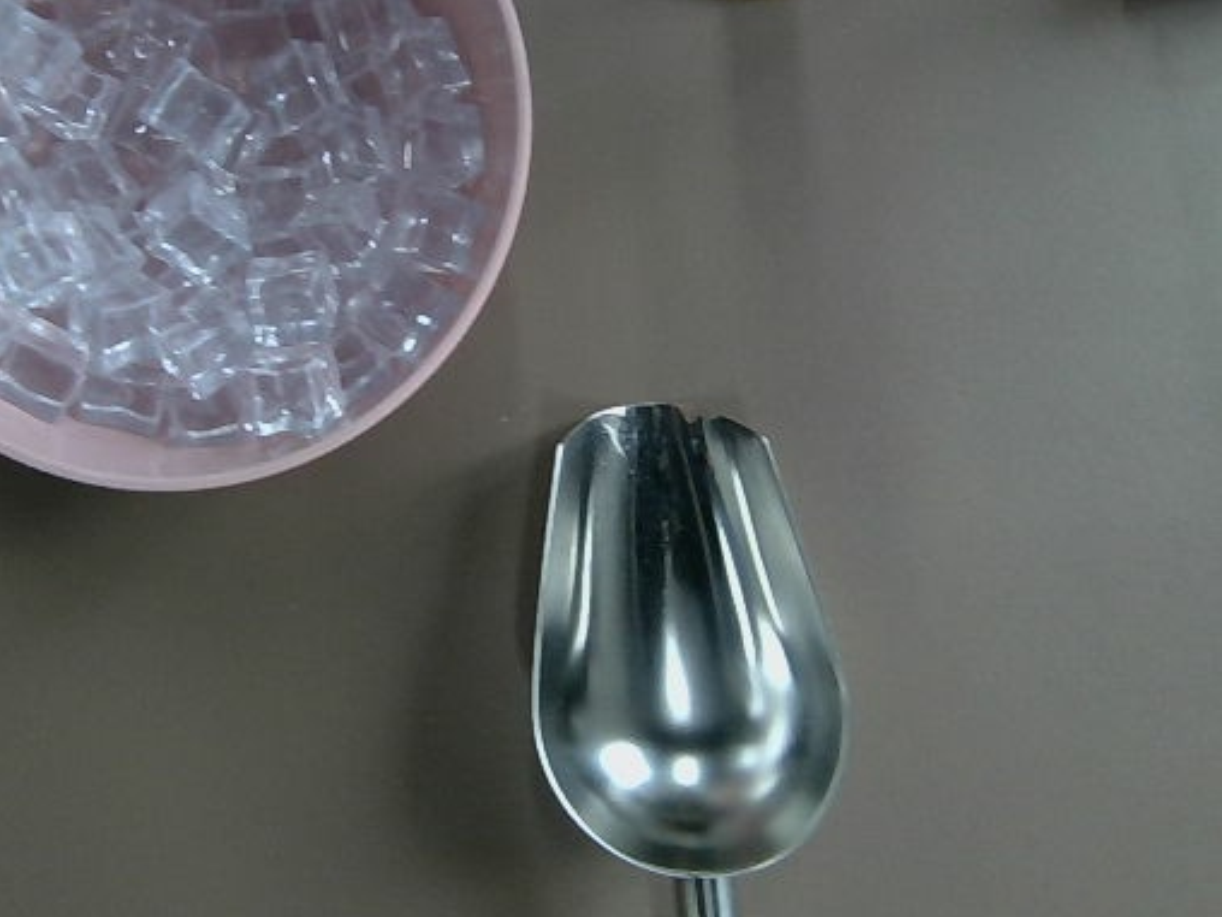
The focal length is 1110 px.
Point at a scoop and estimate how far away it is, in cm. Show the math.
Location: (689, 706)
Edges: (532, 682), (840, 682)
Span in the image = 840 - 532 = 308 px
True span ≈ 9.8 cm
Depth = focal length * true span / span in the image = 1110 * 9.8 / 308 = 35.3 cm
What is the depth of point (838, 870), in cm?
38.5
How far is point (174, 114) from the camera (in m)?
0.359
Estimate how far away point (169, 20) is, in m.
0.358
